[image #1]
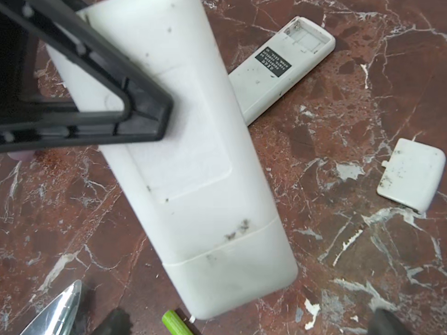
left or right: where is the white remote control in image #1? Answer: right
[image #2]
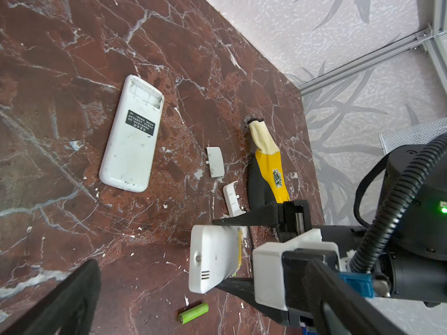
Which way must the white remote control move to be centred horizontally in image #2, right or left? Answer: right
